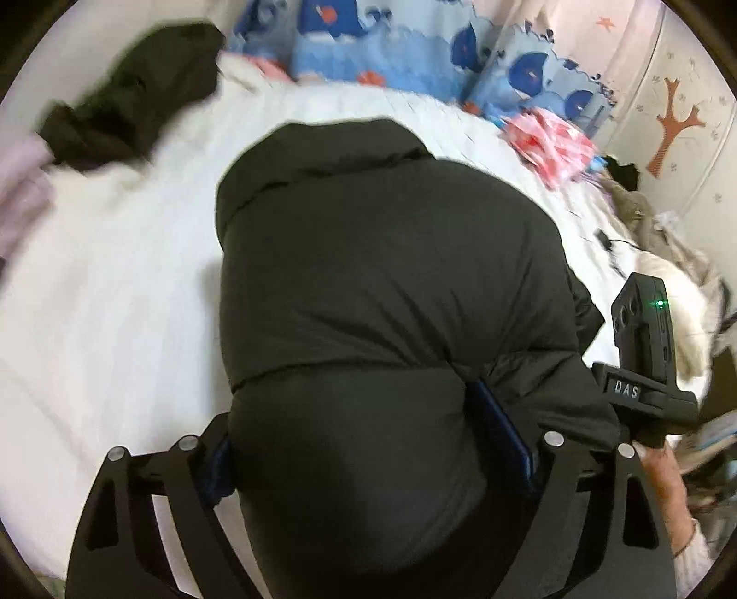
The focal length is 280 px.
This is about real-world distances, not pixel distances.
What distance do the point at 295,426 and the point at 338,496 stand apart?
0.073ft

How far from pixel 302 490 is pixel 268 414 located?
0.024m

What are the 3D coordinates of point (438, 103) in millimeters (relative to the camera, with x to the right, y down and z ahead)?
(218, -636, 704)

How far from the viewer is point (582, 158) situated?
66.4cm

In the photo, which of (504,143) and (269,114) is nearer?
(269,114)

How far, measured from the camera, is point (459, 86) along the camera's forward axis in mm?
761

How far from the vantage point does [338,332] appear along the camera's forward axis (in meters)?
0.086

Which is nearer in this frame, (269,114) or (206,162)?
(206,162)

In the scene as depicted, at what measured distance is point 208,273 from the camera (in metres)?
0.259

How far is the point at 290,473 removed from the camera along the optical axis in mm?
65

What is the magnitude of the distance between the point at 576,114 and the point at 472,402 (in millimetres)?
1441

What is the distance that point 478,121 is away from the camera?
70.9 cm

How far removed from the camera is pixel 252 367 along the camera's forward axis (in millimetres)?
82

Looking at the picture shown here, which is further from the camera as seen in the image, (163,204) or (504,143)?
(504,143)

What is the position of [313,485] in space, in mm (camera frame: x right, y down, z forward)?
(-14, 46, 62)

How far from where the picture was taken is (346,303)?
8.7 centimetres

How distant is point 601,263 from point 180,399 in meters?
0.755
